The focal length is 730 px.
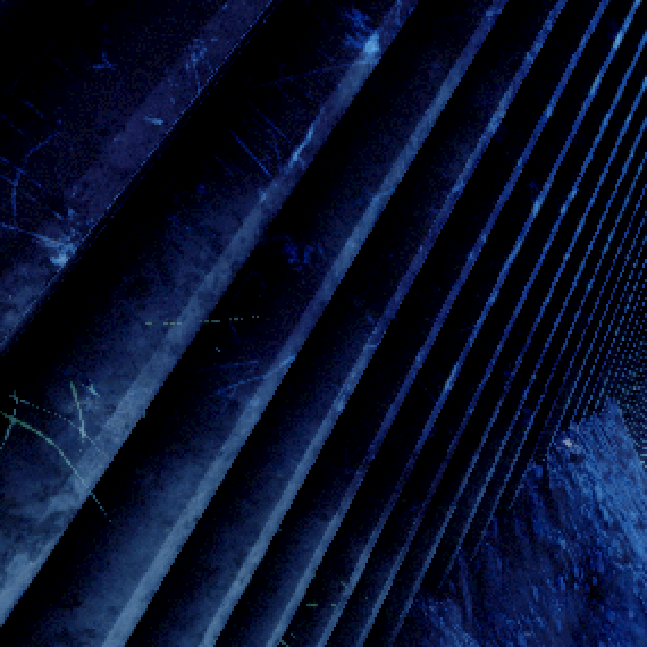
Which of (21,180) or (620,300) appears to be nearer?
(21,180)

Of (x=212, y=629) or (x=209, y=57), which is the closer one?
(x=209, y=57)

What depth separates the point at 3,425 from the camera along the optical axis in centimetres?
179

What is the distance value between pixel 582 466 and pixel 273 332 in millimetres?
5126

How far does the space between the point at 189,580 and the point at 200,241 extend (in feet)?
4.03

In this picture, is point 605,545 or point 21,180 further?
point 605,545

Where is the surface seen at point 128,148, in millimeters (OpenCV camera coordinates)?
(-413, -380, 1561)

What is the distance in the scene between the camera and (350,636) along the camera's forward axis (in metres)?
3.93

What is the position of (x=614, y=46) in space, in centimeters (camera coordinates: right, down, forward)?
(182, -172, 414)

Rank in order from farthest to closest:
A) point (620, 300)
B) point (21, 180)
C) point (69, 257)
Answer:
point (620, 300) > point (69, 257) > point (21, 180)

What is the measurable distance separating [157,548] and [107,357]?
658 millimetres

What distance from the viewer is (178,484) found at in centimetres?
227

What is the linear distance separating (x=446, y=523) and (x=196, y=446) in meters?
2.62

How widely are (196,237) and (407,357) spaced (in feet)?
5.11

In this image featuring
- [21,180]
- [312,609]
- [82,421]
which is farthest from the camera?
[312,609]

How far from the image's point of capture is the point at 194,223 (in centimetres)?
192

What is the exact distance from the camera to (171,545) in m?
2.29

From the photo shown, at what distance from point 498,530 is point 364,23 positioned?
4456 millimetres

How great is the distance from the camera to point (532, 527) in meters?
5.91

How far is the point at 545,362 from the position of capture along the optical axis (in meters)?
5.55

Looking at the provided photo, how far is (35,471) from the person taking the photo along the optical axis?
182 centimetres

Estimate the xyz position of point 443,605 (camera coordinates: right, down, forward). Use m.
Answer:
(0.76, 1.64, 4.82)

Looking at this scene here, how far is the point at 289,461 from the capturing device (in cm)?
274
